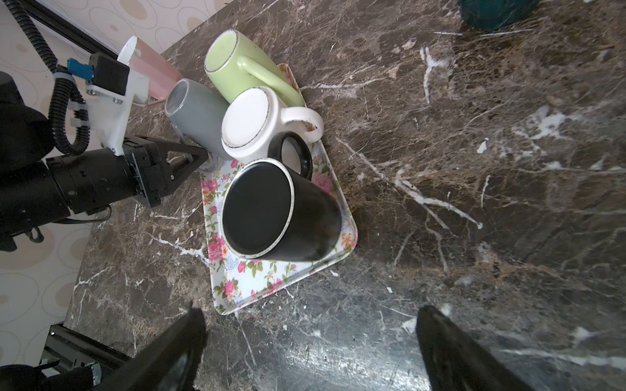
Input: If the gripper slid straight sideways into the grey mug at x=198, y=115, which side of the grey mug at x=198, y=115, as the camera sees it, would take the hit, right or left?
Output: right
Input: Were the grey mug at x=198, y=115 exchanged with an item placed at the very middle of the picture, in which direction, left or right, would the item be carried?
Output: left
